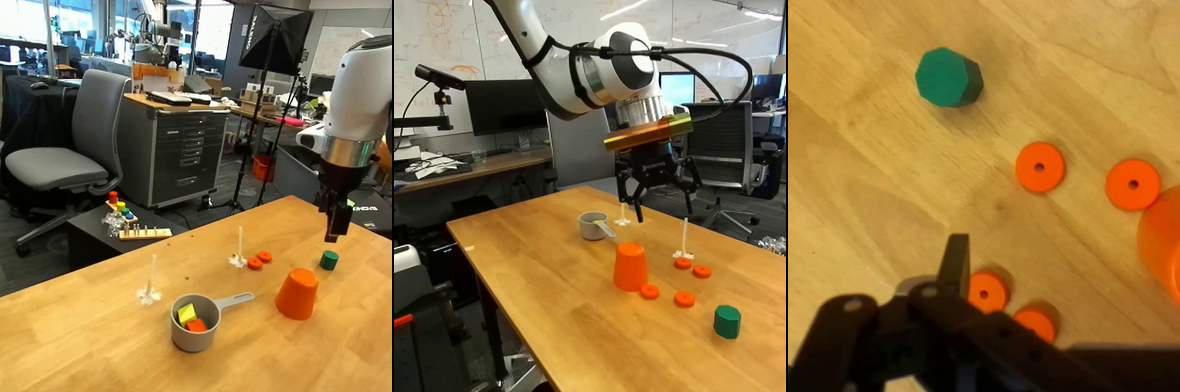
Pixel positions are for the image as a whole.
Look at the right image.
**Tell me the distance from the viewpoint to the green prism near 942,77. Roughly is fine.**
0.29m

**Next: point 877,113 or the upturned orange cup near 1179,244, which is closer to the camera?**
The upturned orange cup near 1179,244

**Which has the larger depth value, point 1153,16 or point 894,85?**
Point 894,85

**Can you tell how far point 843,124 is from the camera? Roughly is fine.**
0.37m

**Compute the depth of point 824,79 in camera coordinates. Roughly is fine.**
0.36m

